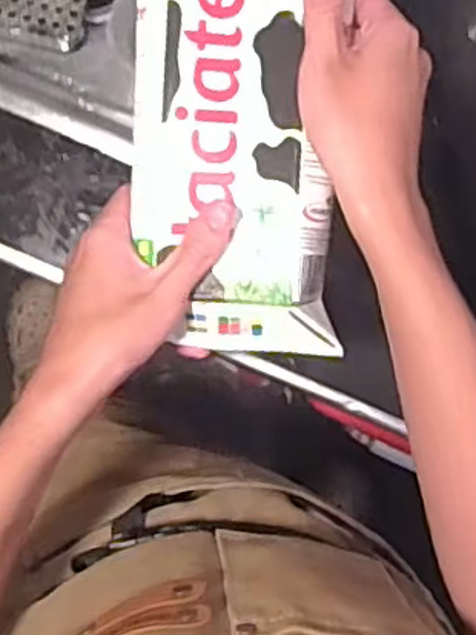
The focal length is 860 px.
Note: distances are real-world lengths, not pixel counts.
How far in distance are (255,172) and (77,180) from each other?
29.6 centimetres

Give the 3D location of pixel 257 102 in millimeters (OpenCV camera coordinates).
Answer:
(11, -119, 479)

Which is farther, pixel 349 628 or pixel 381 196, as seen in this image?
pixel 381 196

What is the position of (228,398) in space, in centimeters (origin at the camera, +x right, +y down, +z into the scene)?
(-1.7, 13.9, 146.8)

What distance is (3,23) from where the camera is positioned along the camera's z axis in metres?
0.888

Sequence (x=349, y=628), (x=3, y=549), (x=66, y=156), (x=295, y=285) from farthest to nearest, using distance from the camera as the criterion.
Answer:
(x=66, y=156) → (x=295, y=285) → (x=3, y=549) → (x=349, y=628)

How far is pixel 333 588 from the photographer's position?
1.401 feet

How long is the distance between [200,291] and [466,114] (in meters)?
0.352

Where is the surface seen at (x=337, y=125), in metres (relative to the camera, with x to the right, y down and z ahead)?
(0.051, -0.100, 0.447)

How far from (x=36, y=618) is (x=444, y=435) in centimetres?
24.7

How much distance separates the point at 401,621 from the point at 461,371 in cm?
12.8

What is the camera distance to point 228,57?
0.481 meters

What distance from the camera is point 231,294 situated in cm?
48.7

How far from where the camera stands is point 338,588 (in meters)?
0.428

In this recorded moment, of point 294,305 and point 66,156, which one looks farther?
point 66,156

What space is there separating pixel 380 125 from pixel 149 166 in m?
0.132

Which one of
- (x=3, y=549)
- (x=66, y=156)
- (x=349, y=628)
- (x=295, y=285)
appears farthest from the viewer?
(x=66, y=156)

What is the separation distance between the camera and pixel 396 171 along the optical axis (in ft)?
1.453

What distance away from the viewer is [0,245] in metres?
0.743

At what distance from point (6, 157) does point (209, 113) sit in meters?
0.308

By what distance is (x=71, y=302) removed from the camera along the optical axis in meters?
0.471

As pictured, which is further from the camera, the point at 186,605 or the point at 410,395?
the point at 410,395

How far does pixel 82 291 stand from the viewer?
47.1cm
